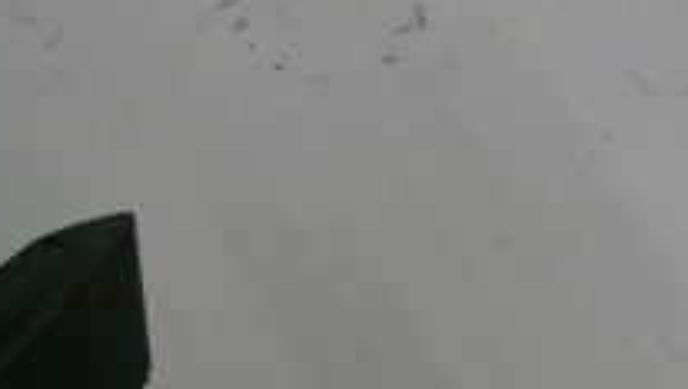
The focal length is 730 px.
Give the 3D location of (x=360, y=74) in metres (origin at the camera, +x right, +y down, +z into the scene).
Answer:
(0.007, -0.045, 0.272)

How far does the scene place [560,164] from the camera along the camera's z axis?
264mm

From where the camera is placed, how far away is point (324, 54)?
0.27 m

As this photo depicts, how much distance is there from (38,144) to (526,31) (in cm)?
18.6

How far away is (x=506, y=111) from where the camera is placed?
0.27m

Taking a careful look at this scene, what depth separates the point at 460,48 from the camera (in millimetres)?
276

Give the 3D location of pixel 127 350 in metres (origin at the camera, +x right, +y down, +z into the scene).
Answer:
(-0.027, 0.020, 0.093)

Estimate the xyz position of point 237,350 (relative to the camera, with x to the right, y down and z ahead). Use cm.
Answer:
(-3.5, 5.2, 24.4)

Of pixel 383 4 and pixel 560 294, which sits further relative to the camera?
pixel 383 4

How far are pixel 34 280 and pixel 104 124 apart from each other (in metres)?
0.20

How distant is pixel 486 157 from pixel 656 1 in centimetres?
10.0

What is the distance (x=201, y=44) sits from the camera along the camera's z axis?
275 mm

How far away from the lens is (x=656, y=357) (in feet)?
0.80

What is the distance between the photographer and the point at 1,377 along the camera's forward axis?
0.07 meters

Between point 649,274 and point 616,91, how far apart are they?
0.07 m

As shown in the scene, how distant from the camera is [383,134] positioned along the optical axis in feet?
0.87

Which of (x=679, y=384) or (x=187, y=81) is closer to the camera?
(x=679, y=384)

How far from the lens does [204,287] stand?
25.0 centimetres

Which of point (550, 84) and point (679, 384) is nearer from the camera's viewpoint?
point (679, 384)

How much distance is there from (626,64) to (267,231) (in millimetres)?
152

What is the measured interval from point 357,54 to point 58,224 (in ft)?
0.40
